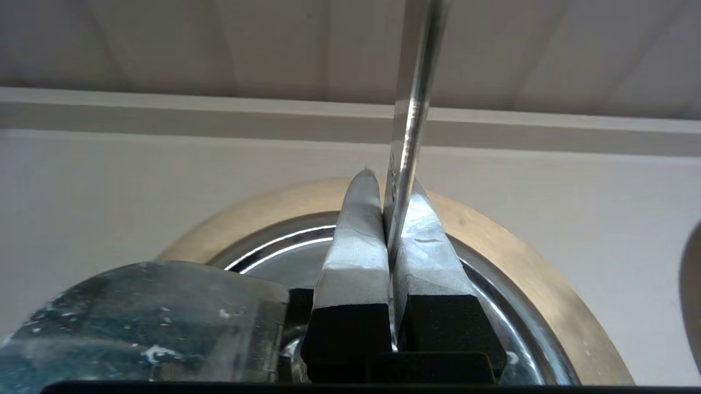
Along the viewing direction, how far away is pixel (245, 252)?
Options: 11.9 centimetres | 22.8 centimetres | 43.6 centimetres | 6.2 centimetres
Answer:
22.8 centimetres
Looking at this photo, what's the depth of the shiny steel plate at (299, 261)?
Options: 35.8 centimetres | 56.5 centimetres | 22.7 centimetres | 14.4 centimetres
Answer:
22.7 centimetres
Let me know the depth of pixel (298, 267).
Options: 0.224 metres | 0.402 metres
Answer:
0.224 metres
